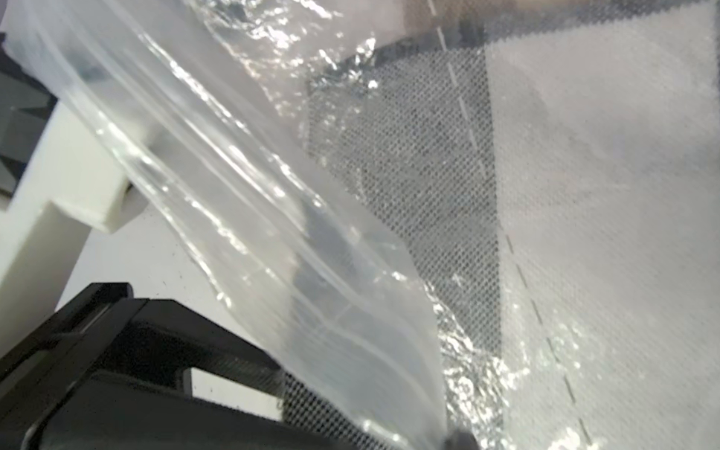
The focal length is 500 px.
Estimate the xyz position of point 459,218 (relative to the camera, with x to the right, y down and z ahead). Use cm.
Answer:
(3.9, -0.3, 18.6)

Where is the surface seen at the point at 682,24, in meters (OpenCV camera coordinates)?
(0.110, -0.064, 0.151)

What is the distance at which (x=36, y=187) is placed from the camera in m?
0.14

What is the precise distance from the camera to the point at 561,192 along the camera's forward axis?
0.17m

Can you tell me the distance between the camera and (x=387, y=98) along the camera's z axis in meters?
0.20

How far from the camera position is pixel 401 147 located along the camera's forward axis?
0.637 feet

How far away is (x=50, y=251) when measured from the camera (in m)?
0.15

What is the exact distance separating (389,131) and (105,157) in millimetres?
95

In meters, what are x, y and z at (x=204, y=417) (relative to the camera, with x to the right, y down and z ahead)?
(-0.042, 0.050, 0.155)

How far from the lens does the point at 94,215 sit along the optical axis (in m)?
0.15

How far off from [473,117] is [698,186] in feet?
0.27

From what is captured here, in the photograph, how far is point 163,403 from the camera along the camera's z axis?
0.15m

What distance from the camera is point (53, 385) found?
148 millimetres

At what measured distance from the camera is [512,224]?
0.18 metres

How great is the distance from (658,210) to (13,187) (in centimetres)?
18.6

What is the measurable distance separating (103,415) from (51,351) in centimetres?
2.9
